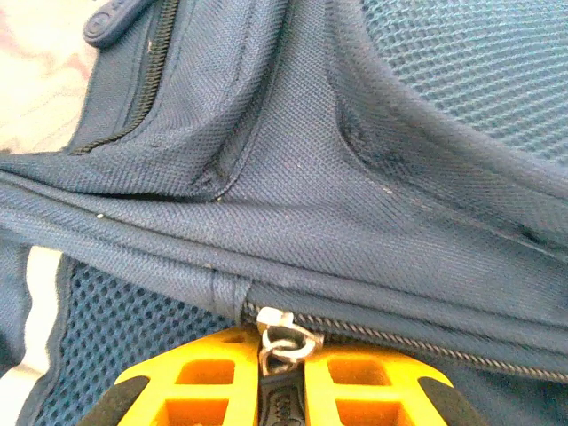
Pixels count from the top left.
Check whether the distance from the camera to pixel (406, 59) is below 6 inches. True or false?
True
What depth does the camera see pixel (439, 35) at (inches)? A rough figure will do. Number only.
3
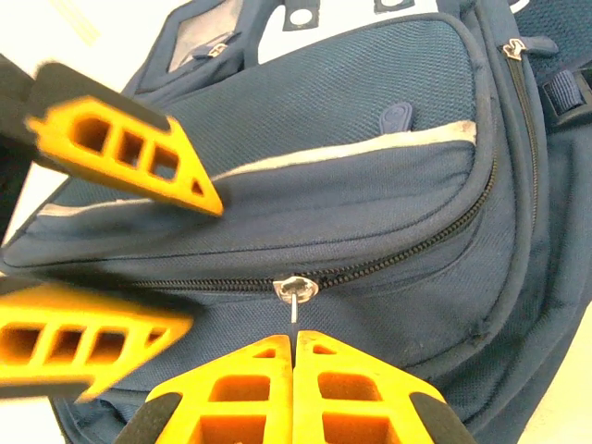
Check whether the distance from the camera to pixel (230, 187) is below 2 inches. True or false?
False
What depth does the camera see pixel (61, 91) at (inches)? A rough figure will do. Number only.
4
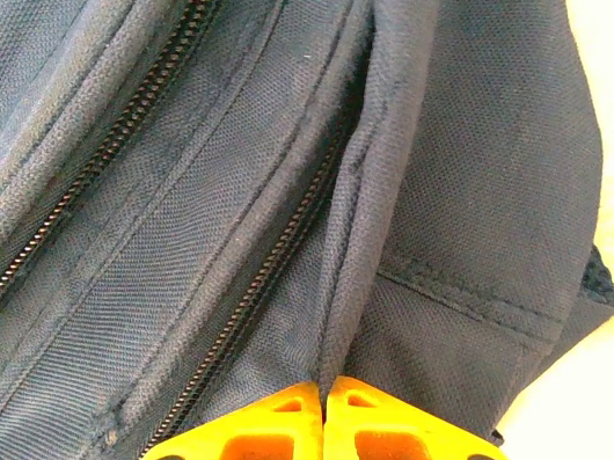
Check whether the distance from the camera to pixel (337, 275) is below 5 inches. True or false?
True
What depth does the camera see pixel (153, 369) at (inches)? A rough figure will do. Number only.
4
